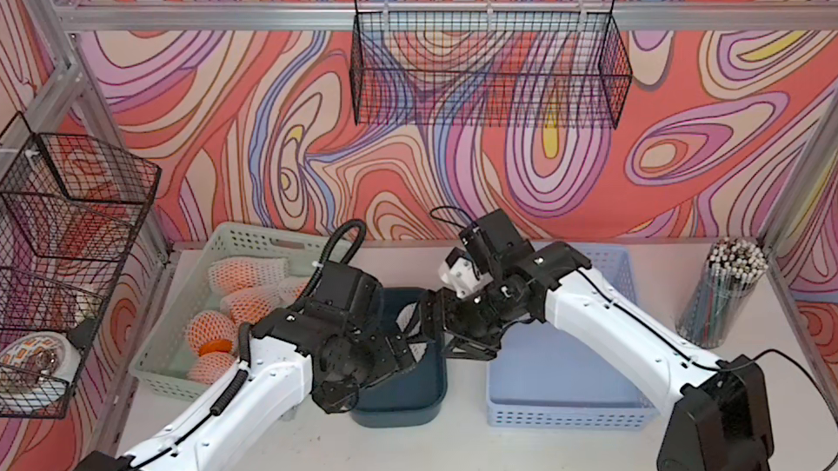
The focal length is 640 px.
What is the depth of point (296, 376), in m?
0.585
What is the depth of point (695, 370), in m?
0.570
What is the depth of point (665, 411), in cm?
58.0
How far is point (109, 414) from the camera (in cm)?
104.8
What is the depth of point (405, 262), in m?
1.228
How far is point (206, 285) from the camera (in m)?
1.114
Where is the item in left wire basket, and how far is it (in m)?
(38, 365), 0.715 m
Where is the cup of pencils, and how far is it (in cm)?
(731, 269), 94.2 cm
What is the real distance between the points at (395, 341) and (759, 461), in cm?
42.5
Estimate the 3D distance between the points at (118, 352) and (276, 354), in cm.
67.3
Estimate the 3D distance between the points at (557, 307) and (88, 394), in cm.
78.2
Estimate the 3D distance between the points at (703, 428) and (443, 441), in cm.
51.1
